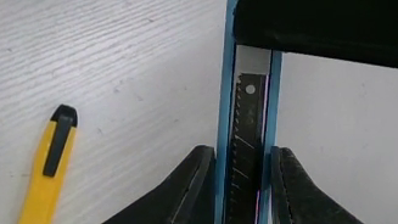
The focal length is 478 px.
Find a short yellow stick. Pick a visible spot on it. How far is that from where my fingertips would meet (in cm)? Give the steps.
Where the fingertips would meet: pixel (242, 156), depth ≈ 14.9 cm
Short yellow stick: pixel (45, 190), depth ≈ 24.1 cm
Ahead = object depth − fingertip depth = 24.1 − 14.9 = 9.2 cm
Right of the fingertips ≈ -10.4 cm
Down from the fingertips ≈ 2.8 cm
Distance = √(ahead² + right² + down²) = √(9.2² + (-10.4)² + 2.8²) = 14.2 cm
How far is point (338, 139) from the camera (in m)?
0.340
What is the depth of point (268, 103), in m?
0.143
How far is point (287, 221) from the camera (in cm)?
8.7
